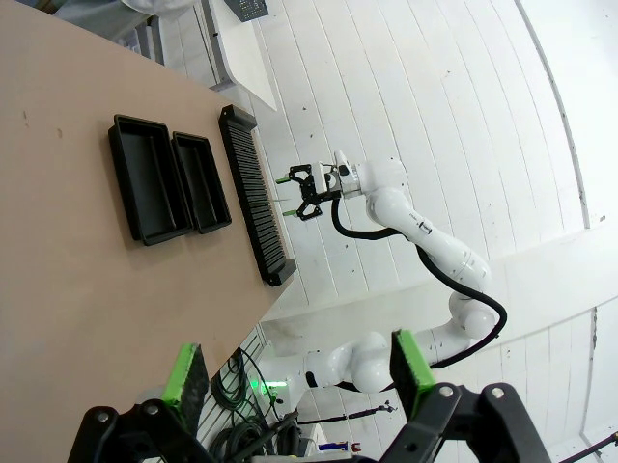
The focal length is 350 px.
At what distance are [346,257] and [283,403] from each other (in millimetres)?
1178

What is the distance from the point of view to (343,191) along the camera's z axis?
34.87 inches

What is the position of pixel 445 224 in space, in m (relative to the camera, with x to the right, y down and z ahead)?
(0.801, -0.067, 1.919)

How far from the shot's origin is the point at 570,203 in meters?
1.71

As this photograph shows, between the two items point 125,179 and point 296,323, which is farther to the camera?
point 296,323

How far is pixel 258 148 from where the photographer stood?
1.11 metres

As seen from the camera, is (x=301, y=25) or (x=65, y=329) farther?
(x=301, y=25)

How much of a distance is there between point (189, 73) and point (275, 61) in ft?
2.02

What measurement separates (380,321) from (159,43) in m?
2.43

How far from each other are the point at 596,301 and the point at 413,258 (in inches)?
50.16

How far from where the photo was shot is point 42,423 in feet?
0.73

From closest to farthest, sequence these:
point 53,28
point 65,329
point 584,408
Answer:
point 65,329 → point 53,28 → point 584,408

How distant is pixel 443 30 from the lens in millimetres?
1765

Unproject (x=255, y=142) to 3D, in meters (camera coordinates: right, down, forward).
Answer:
(-0.168, -0.302, 1.091)

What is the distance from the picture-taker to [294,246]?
2112mm

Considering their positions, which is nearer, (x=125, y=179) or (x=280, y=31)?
(x=125, y=179)

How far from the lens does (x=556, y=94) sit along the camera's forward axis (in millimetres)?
1640

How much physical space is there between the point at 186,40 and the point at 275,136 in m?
1.01

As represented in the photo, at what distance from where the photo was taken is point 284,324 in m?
2.11

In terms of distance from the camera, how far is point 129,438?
0.285ft

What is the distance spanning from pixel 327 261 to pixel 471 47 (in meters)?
1.60

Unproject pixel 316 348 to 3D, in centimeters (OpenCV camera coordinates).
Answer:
(5.4, 69.5, 207.1)

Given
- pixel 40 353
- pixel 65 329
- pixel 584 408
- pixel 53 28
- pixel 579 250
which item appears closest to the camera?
pixel 40 353
